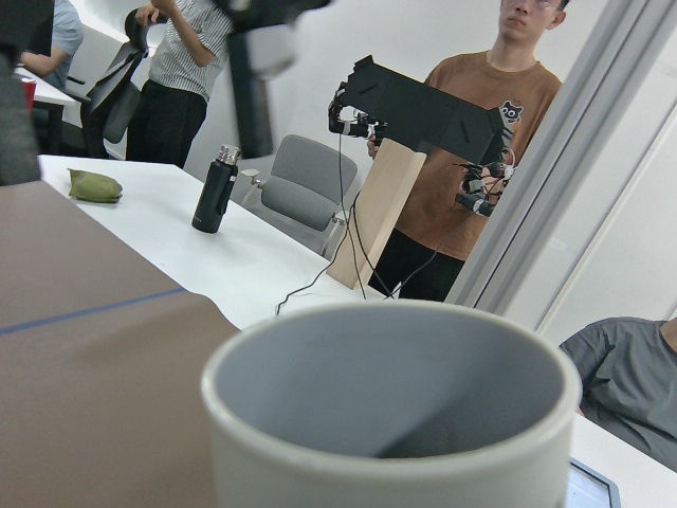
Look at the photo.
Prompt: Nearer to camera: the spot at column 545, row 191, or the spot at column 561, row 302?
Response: spot at column 545, row 191

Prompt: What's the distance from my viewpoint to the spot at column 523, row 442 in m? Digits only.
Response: 0.10

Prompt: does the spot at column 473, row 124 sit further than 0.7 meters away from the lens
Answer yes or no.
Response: yes

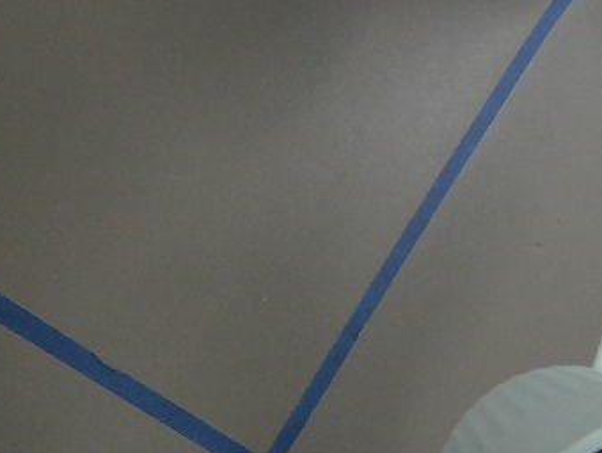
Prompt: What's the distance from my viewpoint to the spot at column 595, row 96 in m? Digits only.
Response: 0.49

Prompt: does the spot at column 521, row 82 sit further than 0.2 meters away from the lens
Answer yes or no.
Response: yes

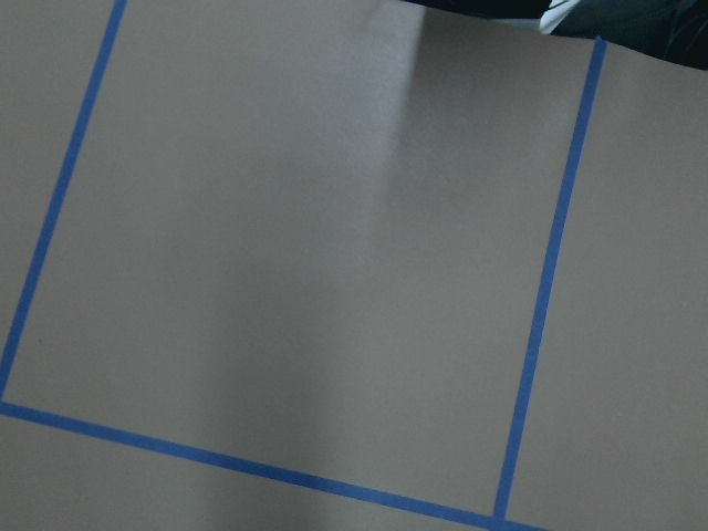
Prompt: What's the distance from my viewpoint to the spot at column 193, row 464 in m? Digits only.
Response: 0.39

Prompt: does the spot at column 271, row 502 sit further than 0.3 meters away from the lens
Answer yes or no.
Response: yes

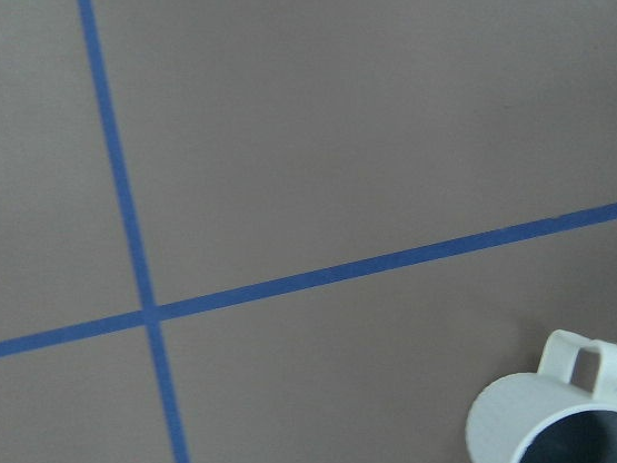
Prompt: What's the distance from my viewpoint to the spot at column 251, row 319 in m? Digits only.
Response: 0.34

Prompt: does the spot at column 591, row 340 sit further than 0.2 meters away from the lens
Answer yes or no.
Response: yes

